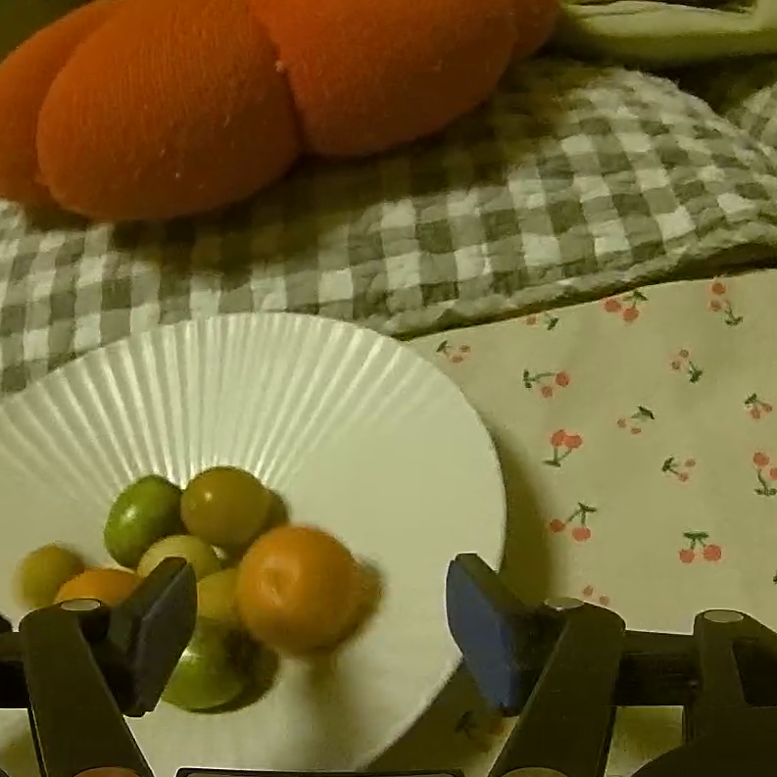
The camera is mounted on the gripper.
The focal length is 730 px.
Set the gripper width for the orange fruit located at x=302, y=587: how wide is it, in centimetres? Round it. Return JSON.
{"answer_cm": 3}

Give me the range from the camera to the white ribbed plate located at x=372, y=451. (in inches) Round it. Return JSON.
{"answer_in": 10}

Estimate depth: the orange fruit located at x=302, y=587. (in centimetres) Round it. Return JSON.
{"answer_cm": 18}

